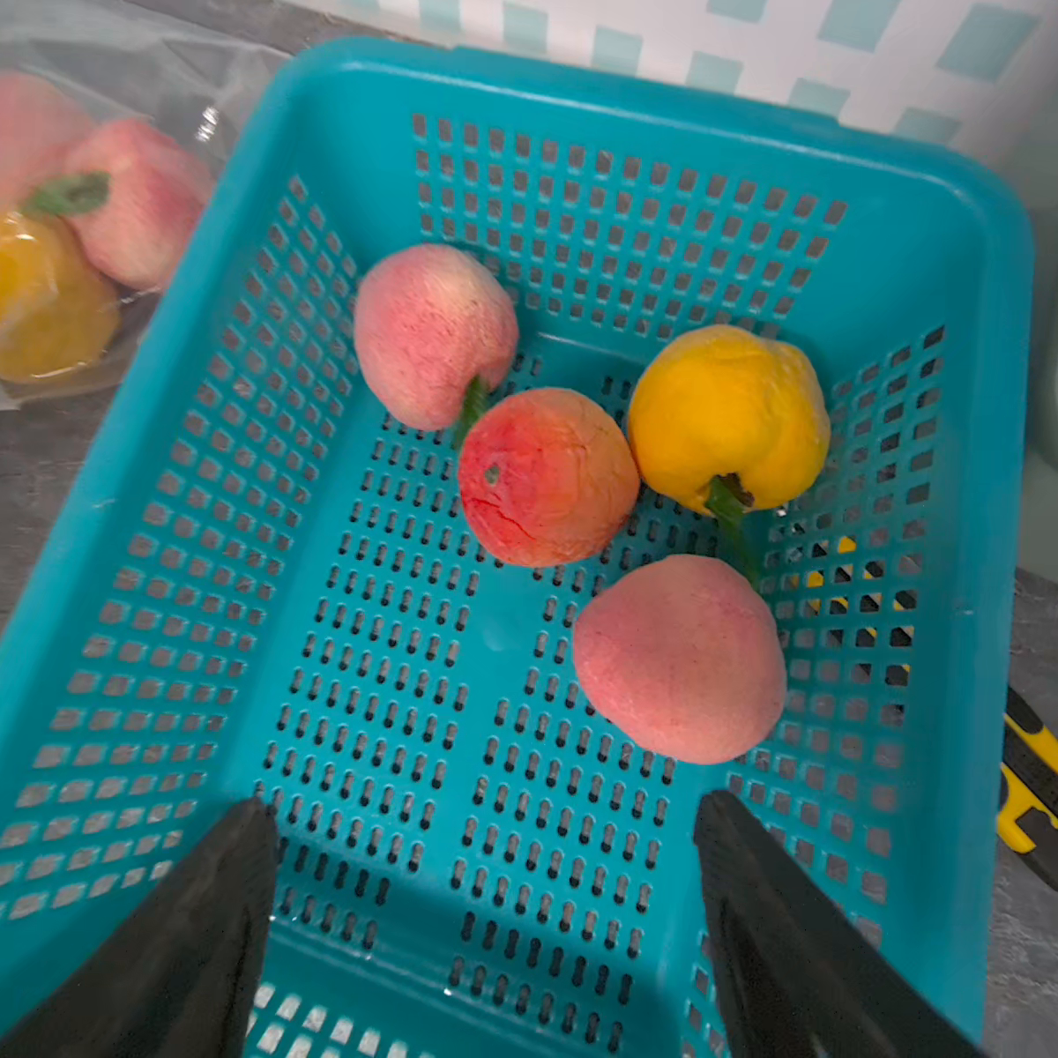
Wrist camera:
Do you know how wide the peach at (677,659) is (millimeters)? 66
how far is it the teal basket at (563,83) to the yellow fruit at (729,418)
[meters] 0.128
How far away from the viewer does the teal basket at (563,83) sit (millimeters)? 214
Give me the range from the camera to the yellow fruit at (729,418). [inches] 8.5
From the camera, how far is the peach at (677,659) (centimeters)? 19.3
